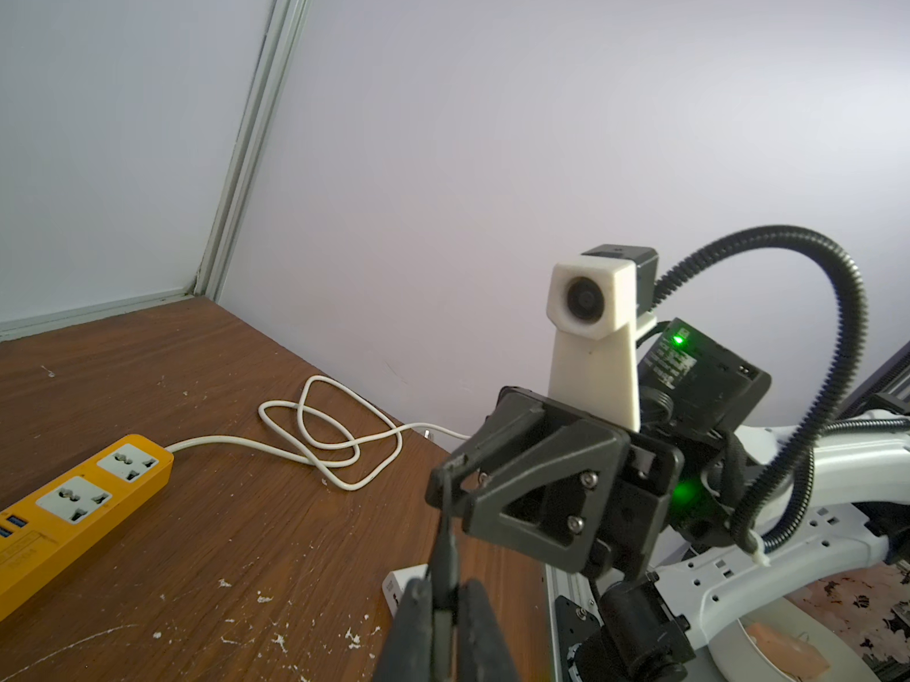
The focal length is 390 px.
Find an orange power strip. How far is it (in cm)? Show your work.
Location: (48, 523)
Opposite edges: (28, 495), (70, 564)
Size in pixels = sqrt((70 - 28)^2 + (564 - 495)^2) = 81 px
True size: about 5.8 cm
Depth = focal length * true size / size in pixels = 390 * 5.8 / 81 = 27.9 cm
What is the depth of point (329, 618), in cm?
36.6
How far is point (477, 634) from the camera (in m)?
0.073
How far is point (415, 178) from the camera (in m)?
0.594
